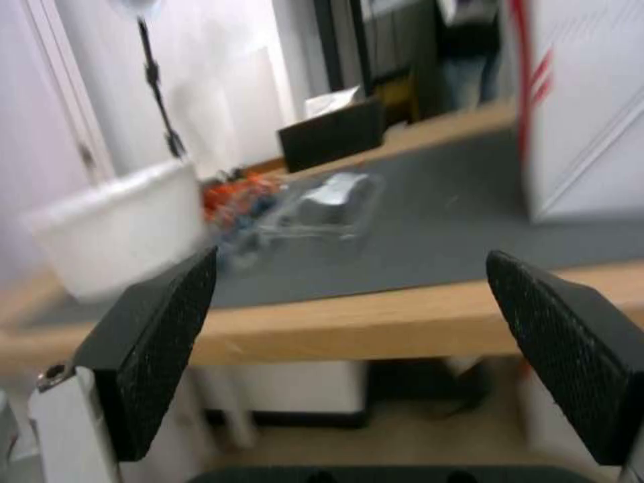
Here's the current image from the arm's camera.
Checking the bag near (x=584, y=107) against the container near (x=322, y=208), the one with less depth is the bag.
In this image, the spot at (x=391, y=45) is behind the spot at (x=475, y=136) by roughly 185.1cm.
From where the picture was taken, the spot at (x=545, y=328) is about 8.9cm away.
